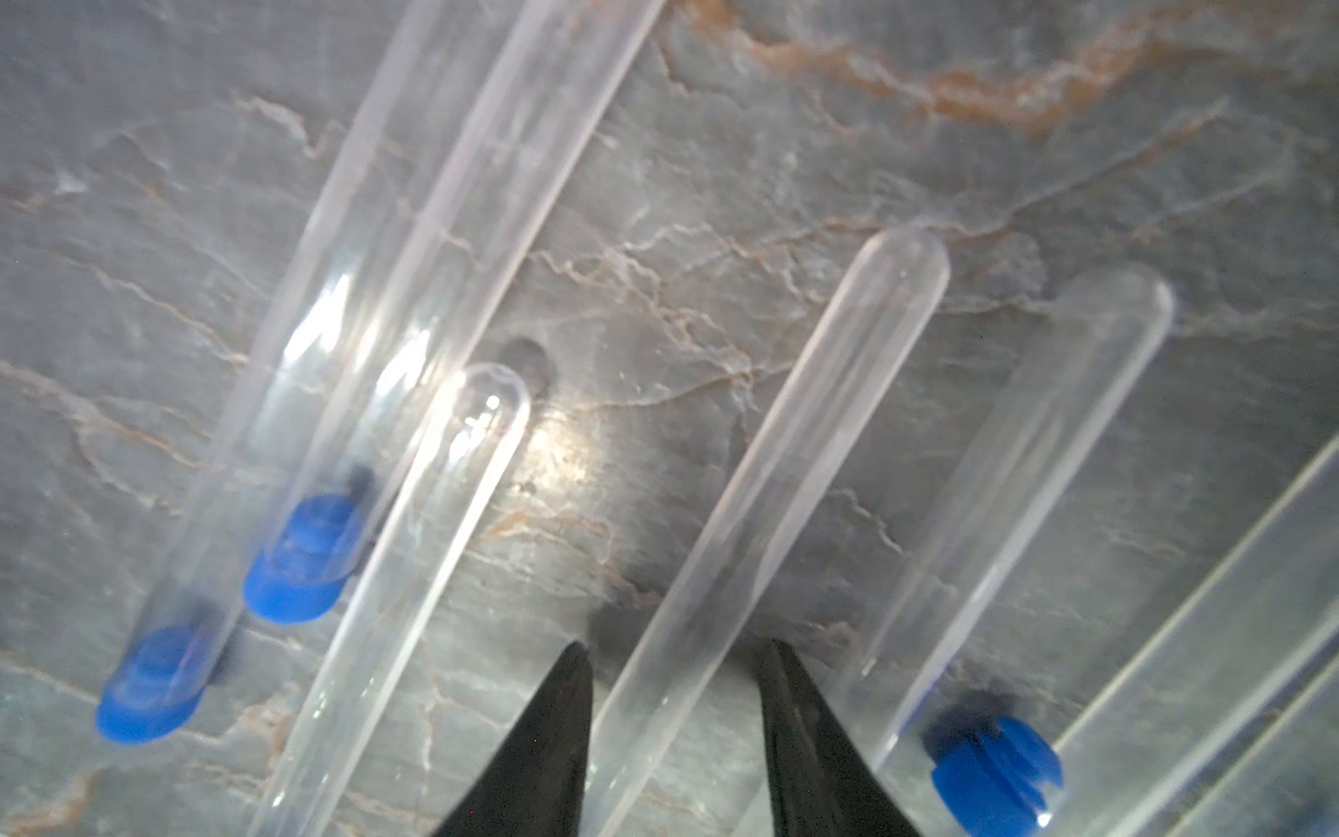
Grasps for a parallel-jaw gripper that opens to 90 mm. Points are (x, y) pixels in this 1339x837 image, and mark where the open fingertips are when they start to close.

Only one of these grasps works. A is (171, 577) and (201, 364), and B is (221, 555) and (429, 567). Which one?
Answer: B

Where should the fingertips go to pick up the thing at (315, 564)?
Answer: [[252, 464], [391, 631]]

